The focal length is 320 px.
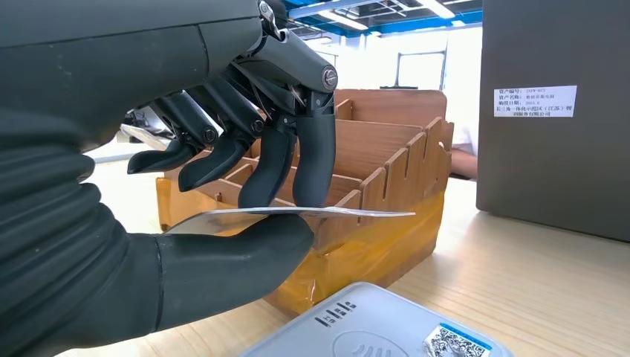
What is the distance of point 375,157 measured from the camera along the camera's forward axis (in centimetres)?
26.5
